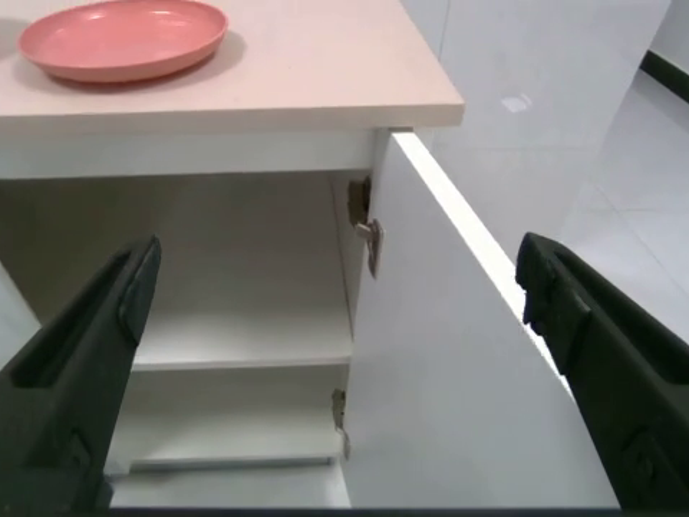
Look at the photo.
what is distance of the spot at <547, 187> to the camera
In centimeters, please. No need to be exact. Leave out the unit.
119
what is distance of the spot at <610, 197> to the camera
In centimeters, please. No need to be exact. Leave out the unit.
146
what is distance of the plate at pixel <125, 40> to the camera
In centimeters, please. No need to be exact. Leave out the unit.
40
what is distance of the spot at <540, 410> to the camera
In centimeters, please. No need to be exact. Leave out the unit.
22
